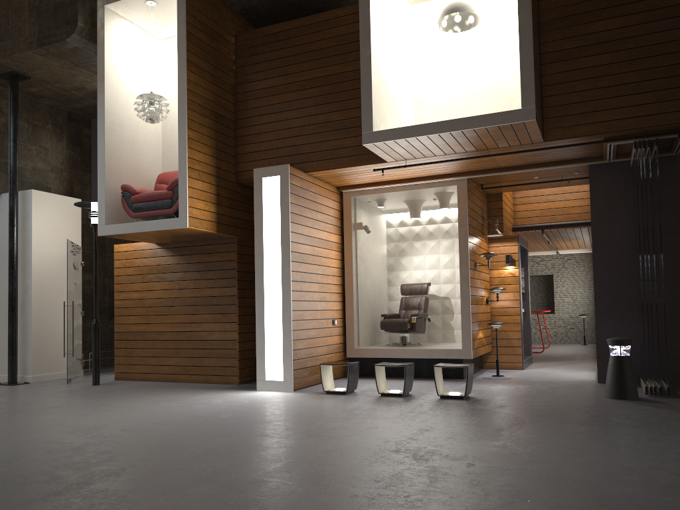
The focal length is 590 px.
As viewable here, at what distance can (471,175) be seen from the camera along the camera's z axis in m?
8.58

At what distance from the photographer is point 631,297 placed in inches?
313

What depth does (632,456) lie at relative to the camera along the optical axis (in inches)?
162

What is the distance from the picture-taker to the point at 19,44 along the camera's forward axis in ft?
29.3

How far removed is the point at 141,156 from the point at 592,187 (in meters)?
6.71

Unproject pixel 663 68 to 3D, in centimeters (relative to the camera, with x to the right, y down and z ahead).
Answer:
(365, -243, 664)

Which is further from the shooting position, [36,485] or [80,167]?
[80,167]

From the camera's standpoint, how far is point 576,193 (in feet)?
36.3

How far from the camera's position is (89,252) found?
1180 centimetres

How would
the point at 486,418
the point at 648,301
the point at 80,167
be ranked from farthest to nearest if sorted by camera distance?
the point at 80,167, the point at 648,301, the point at 486,418

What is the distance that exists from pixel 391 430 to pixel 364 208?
5.50m

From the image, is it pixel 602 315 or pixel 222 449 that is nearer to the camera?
pixel 222 449

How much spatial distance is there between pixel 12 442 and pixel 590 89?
7.08 metres

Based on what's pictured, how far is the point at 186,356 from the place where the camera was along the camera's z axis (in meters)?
9.20

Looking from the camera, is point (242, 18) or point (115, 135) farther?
point (242, 18)

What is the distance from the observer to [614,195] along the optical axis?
8.08 m

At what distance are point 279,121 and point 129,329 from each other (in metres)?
4.21

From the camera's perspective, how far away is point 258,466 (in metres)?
4.07

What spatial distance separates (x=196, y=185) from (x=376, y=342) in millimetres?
4209

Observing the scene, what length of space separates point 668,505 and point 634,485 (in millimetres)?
367

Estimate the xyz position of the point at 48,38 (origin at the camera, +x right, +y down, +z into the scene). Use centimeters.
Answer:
(-430, -362, 867)

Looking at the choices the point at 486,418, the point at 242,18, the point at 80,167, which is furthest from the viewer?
the point at 80,167

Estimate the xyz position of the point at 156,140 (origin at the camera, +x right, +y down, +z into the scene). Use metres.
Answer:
(-2.96, -2.32, 9.49)
